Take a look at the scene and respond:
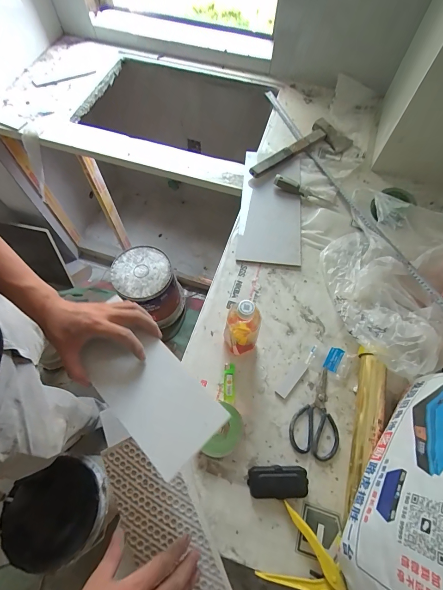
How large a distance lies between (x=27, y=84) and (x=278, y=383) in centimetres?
134.7

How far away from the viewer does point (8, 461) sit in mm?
572

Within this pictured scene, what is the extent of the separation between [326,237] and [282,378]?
410mm

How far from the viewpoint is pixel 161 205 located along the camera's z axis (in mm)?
1965

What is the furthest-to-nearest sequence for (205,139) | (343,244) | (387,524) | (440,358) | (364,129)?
(205,139)
(364,129)
(343,244)
(440,358)
(387,524)

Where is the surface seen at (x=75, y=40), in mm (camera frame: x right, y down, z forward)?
(-580, -1011, 1189)

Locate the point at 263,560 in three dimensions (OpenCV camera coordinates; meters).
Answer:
(0.072, 0.458, 0.516)

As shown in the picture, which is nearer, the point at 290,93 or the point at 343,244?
the point at 343,244

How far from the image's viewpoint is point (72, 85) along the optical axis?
3.611 ft

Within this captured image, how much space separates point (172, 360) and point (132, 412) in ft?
0.33

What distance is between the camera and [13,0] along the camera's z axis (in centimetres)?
112.6

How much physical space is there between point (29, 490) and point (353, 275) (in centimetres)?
119.9

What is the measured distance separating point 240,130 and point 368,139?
1.704ft

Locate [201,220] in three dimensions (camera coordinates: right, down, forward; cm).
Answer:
(-13.1, -48.4, 195.2)

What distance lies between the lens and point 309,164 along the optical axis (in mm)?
952

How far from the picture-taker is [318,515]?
1.809 feet

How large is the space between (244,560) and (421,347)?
19.55 inches

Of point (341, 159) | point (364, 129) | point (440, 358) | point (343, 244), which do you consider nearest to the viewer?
point (440, 358)

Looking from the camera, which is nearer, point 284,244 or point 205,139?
point 284,244

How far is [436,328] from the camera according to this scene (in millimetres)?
619

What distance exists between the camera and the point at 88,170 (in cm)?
110.5

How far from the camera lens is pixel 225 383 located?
63.9 cm

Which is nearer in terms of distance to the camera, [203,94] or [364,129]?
[364,129]
